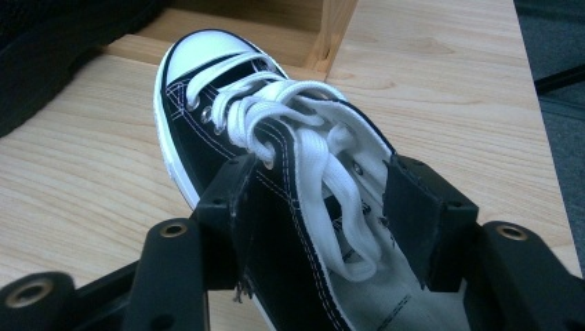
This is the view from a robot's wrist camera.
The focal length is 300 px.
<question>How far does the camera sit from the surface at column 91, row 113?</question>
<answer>about 21.7cm</answer>
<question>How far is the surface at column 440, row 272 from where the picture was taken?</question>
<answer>about 7.5cm</answer>
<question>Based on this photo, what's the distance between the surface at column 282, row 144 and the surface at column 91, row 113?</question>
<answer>about 19.0cm</answer>
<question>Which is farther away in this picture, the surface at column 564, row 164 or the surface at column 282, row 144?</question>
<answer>the surface at column 564, row 164</answer>
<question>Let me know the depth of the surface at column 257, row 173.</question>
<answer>about 9.6cm</answer>
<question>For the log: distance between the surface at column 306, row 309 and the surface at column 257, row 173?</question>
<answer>about 4.3cm</answer>
